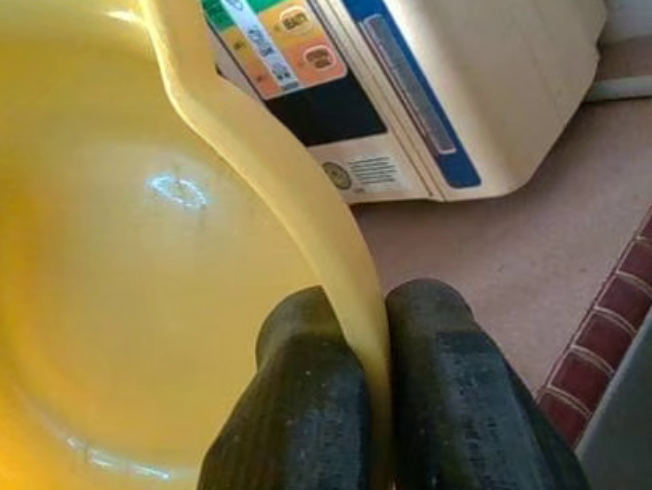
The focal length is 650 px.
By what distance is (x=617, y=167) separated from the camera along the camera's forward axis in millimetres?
296

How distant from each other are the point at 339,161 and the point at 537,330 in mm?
135

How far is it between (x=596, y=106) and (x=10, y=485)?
0.315 metres

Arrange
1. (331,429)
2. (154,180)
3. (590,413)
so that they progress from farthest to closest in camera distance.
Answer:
1. (590,413)
2. (154,180)
3. (331,429)

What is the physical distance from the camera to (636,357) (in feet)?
0.784

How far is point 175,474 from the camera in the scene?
141 mm

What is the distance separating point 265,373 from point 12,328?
10.2 cm

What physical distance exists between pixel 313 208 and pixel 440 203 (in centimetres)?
28.8

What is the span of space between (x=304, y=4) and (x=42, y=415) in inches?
7.69

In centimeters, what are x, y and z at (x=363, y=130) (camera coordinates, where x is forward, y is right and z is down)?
(30.7, 1.7, -5.4)

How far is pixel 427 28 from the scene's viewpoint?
25.2 cm

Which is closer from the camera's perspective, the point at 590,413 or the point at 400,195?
the point at 590,413

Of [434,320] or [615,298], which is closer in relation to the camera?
[434,320]

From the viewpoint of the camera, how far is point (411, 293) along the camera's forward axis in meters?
0.085

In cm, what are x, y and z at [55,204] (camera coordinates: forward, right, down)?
(13.6, -5.7, -0.8)

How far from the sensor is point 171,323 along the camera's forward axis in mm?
134

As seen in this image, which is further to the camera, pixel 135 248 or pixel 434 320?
pixel 135 248

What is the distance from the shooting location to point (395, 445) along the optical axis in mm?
72

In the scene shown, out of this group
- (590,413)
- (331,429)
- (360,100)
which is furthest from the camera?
(360,100)

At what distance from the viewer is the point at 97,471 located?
0.479 ft

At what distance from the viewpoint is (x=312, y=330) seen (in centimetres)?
7.5

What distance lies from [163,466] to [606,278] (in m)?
0.187

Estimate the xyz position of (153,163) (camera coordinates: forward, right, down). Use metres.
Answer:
(0.124, -0.033, -0.016)
